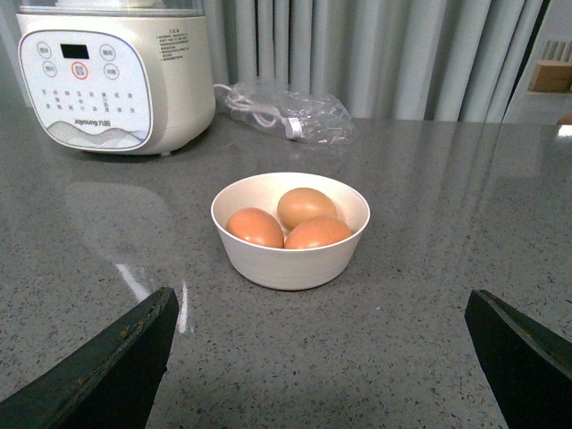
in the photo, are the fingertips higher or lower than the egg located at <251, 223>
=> Lower
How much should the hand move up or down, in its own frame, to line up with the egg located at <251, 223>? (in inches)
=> Down by 2.4 in
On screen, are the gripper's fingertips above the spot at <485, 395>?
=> Yes
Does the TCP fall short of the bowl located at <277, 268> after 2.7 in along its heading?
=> Yes
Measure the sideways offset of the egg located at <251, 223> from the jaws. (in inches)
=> Left by 1.3 in
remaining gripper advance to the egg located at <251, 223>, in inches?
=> 5.7 in
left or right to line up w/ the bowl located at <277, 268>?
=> Left
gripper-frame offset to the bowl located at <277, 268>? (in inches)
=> Left by 0.6 in, down by 3.0 in, forward by 4.3 in
